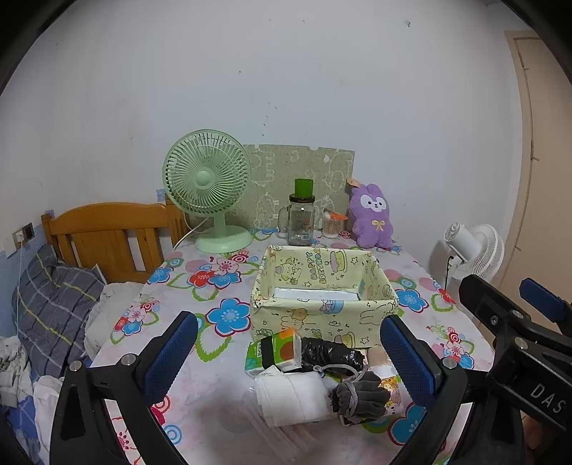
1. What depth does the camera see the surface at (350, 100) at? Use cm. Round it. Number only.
58
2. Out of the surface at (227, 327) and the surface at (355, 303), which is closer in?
surface at (355, 303)
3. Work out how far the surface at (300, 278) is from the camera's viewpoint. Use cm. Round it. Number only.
42
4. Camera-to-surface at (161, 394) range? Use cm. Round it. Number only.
6
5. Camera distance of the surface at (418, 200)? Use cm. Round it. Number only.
75
